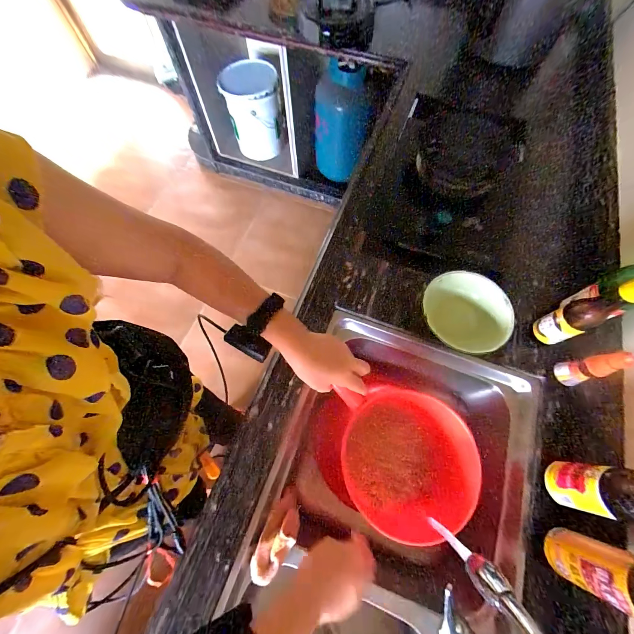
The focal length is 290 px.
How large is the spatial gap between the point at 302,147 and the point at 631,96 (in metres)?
1.329

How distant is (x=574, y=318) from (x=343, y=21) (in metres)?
1.075

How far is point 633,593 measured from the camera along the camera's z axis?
32.1 centimetres

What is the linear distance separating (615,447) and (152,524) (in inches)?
28.83

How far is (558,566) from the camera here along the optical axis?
1.340 ft

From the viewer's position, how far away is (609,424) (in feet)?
1.598

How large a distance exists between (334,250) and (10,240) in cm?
56.2

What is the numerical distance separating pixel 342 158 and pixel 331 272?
1188mm

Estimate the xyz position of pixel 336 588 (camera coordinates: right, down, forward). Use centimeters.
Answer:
(2.7, 37.6, 39.8)

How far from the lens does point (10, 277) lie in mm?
174

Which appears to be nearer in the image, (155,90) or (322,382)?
(322,382)

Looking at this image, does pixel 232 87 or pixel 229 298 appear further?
pixel 232 87

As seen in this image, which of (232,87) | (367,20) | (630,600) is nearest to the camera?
(630,600)

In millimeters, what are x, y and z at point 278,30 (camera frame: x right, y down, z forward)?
(-143, -1080, 1084)

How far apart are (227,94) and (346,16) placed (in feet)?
2.598

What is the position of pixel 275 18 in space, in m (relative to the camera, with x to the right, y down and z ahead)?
(-0.160, -1.140, 1.098)

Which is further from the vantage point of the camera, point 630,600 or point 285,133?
point 285,133

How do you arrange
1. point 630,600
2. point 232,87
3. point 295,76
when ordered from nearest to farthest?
point 630,600
point 295,76
point 232,87

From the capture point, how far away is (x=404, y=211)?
0.753 metres

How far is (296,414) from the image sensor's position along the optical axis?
0.544 m

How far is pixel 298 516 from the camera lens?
491 mm

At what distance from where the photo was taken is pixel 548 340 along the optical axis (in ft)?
1.825

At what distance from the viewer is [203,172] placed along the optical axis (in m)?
1.774
